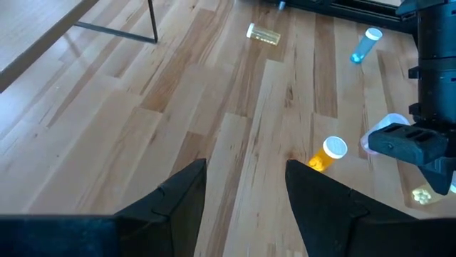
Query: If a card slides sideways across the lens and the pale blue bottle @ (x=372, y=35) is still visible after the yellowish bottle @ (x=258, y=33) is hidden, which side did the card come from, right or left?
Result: left
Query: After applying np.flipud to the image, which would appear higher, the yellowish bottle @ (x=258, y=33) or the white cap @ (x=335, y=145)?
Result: the white cap
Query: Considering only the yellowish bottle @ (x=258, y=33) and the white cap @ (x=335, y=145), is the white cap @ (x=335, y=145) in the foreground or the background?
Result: the foreground
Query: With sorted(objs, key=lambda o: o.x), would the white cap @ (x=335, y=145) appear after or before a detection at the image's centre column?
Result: after
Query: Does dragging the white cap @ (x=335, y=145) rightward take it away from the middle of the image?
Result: yes
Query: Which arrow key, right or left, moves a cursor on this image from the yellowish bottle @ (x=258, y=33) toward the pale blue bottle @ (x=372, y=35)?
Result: right
